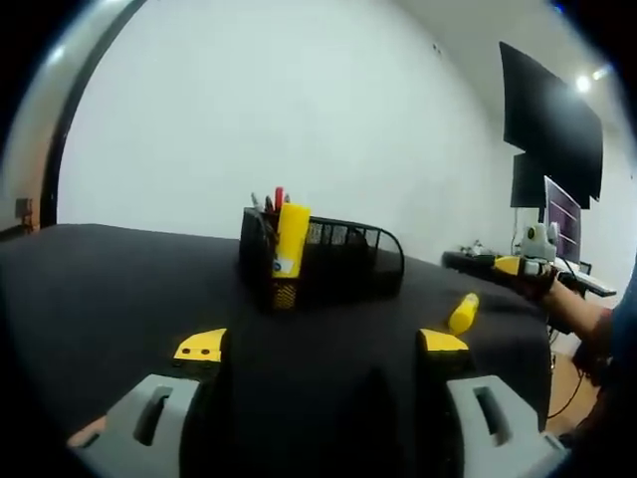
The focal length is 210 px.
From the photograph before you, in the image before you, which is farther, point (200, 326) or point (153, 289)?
point (153, 289)

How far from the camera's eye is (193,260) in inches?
12.57

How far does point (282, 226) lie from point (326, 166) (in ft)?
1.768

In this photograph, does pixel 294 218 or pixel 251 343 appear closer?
pixel 251 343

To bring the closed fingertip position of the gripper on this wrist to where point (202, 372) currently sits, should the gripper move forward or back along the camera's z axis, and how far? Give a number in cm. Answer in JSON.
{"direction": "back", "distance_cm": 6.4}

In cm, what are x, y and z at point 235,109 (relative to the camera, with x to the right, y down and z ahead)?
(-25.3, -37.8, 48.6)

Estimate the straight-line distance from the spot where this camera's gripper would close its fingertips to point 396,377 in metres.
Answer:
0.078

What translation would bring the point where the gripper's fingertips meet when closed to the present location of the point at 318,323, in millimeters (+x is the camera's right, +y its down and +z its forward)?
(-3, 34, 81)

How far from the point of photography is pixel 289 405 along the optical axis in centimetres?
9.4

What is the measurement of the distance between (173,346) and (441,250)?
134.4 centimetres

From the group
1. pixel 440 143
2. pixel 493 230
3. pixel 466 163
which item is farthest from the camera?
pixel 493 230

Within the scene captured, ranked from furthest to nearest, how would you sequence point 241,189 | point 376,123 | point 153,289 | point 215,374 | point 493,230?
point 493,230
point 376,123
point 241,189
point 153,289
point 215,374

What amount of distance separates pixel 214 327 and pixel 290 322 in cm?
7.5

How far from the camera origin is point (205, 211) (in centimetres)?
51.1

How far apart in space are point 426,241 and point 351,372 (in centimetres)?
108.0

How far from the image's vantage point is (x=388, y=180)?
838 mm

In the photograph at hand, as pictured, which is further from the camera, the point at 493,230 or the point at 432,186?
the point at 493,230

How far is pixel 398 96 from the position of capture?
0.789 m

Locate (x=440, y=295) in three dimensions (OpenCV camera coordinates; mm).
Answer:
(219, 102, 345)

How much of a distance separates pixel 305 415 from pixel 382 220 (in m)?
0.835

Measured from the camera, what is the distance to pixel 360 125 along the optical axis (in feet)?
2.365

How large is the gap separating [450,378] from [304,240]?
0.579 ft

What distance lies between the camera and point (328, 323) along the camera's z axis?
20.9 cm

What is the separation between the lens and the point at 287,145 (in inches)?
23.61

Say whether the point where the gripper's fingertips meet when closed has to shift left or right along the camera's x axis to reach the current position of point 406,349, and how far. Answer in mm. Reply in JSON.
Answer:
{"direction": "right", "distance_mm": 81}

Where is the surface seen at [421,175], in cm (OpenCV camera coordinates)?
(49.0, -32.4, 94.7)

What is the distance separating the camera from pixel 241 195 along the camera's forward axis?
55.9 centimetres
